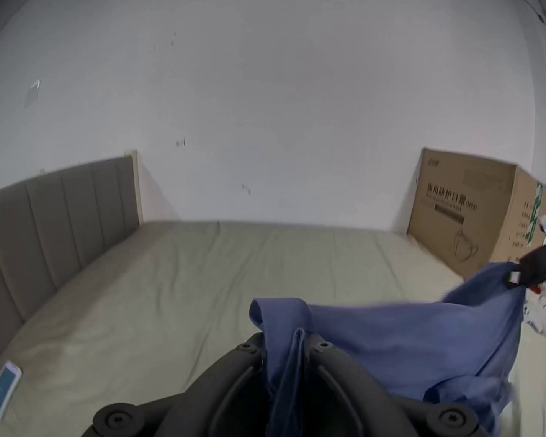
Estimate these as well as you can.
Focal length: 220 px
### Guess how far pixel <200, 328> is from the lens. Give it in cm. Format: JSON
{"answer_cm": 41.2}

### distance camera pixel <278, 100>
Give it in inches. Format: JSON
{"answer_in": 36.8}

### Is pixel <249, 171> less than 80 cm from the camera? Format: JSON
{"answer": false}

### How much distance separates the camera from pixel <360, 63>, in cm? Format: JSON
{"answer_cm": 86.3}

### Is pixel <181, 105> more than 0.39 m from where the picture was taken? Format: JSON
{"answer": true}

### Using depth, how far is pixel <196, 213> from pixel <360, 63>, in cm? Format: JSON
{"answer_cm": 113.9}

